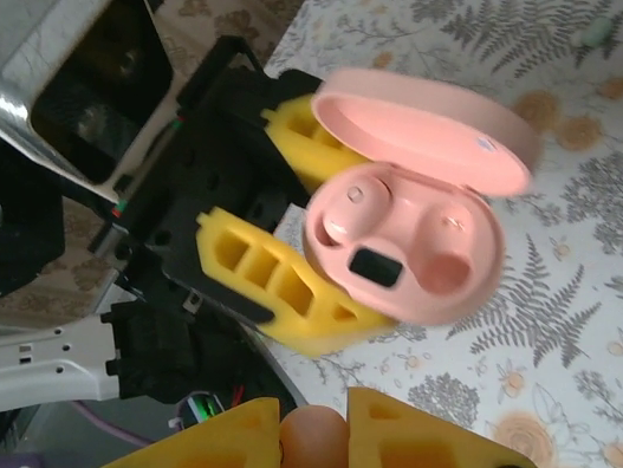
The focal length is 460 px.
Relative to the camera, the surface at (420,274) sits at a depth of 12.2cm.
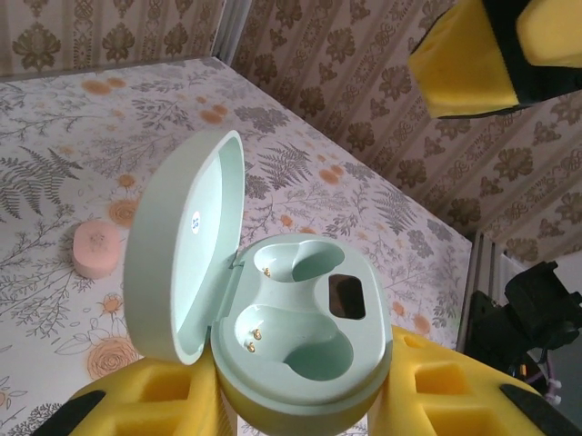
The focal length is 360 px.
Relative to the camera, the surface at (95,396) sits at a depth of 6.1cm.
